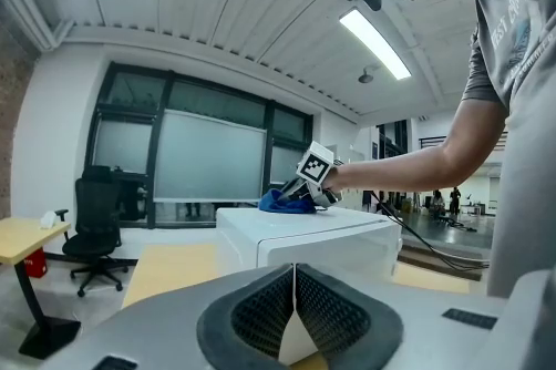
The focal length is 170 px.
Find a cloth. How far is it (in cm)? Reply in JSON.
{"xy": [271, 203], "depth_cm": 46.5}
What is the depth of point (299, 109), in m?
3.241
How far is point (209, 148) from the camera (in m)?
2.407
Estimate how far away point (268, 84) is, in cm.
251.1
